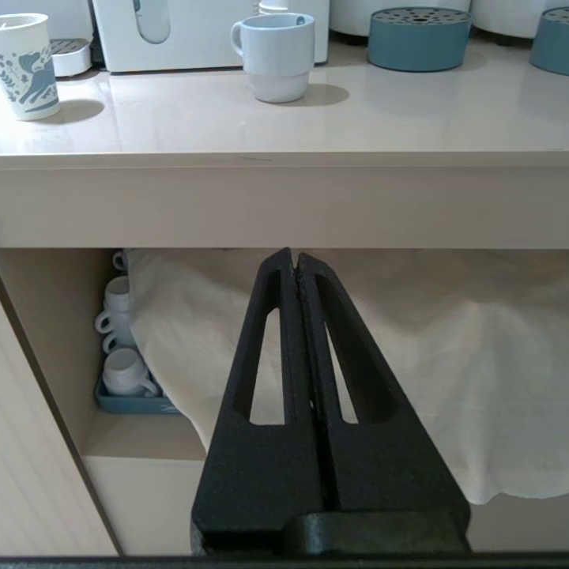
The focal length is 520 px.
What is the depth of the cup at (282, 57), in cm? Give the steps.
True size ≈ 7.3 cm
Edges: (242, 57), (314, 57)
Size in pixels = 314 - 242 = 72 px
Distance from the camera = focal length × true size / size in pixels = 520 × 7.3 / 72 = 52.7 cm
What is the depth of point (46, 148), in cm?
47.6
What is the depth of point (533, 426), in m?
0.725
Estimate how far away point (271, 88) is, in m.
0.531
